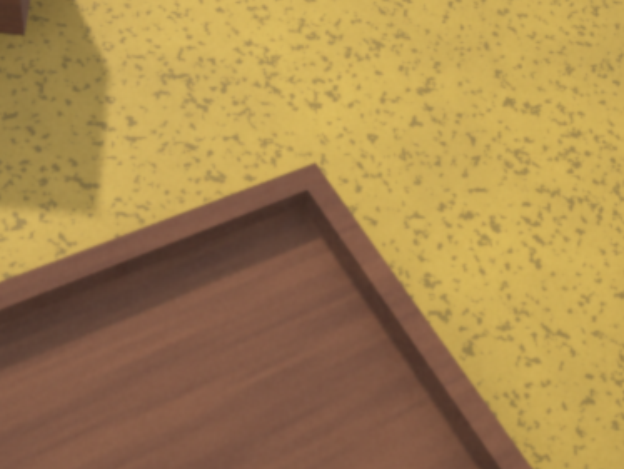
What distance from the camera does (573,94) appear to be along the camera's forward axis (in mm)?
286

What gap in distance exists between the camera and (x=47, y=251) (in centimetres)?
20.9

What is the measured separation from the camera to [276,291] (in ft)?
0.703

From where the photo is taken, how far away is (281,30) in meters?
0.273

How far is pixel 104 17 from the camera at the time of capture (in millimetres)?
259

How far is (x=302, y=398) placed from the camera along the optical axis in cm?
19.9
